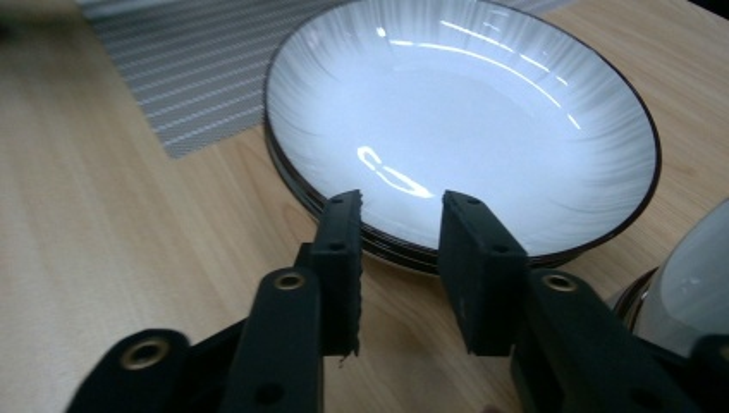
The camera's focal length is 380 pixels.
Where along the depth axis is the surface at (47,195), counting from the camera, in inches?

6.9 inches

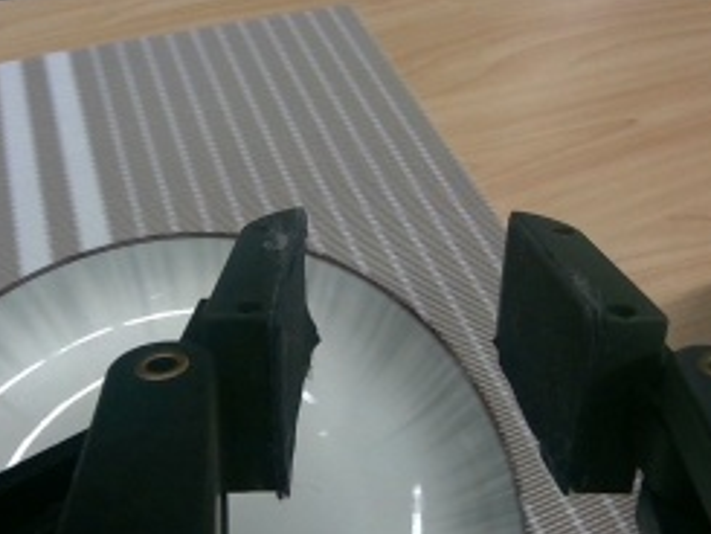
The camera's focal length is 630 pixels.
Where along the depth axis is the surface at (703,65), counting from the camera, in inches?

13.4 inches

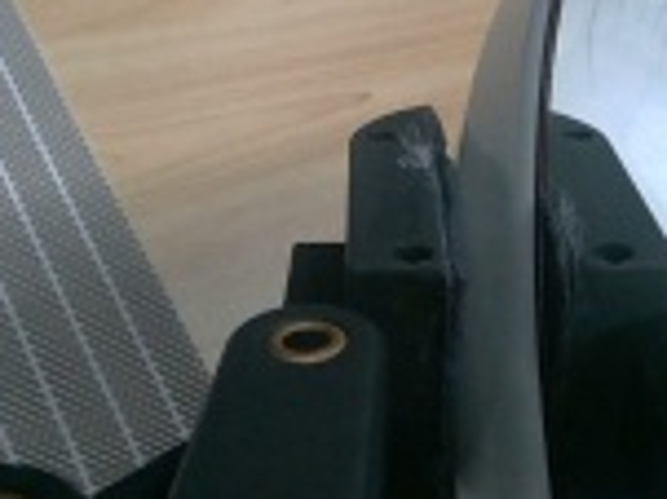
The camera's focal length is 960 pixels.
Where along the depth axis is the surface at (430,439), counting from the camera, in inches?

3.3 inches

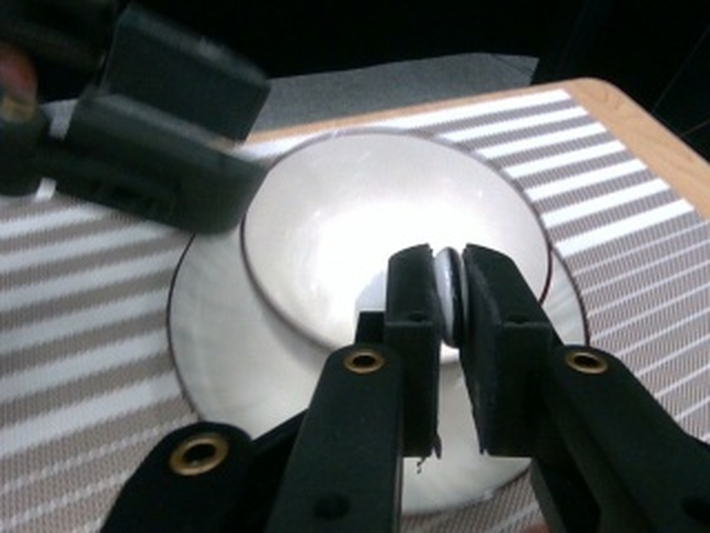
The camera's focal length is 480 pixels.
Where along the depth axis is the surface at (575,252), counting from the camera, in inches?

10.9 inches

